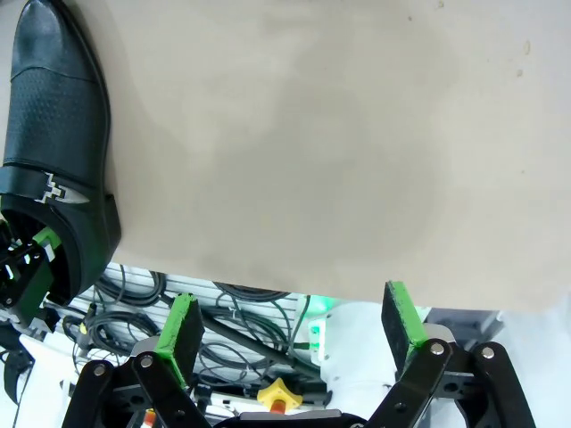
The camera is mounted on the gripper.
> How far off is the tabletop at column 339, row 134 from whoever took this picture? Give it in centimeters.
Approximately 23.3 centimeters
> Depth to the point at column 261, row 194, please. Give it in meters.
Approximately 0.271 meters
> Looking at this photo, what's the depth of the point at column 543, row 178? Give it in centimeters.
Approximately 22.8 centimeters
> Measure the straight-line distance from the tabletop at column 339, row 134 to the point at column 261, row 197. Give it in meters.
Approximately 0.085 meters
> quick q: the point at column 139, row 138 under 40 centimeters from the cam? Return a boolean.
True
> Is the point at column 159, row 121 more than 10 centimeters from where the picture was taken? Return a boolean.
True
